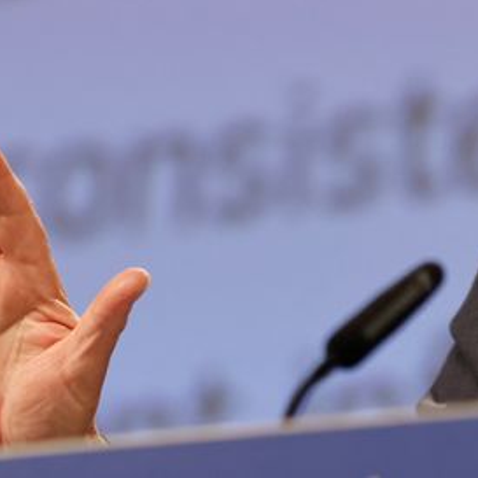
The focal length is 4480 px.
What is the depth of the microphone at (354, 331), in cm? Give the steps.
Edge pixels: (282, 414), (443, 266)
Physical size parallel to the image plane ≈ 20.0 cm
Size in the image = sqrt((443 - 282)^2 + (414 - 266)^2) = 219 px
Distance = focal length * physical size / size in the image = 4480 * 20.0 / 219 = 409.1 cm
